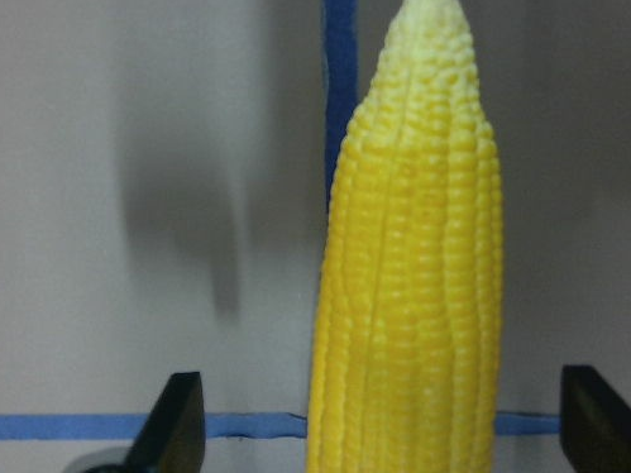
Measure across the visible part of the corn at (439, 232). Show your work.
Real size ≈ 4.4 cm
Edge pixels: (329, 225), (501, 237)
Size in pixels = √((501 - 329)² + (237 - 225)²) = 172 px
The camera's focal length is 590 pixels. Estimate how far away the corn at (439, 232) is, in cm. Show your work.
Distance = focal length × real size / size in pixels = 590 × 4.4 / 172 = 15.1 cm
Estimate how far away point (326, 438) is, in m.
0.158
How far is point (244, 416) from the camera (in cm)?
21.1
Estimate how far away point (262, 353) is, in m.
0.205
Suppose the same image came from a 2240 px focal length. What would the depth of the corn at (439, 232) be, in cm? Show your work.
Distance = focal length × real size / size in pixels = 2240 × 4.4 / 172 = 57.3 cm
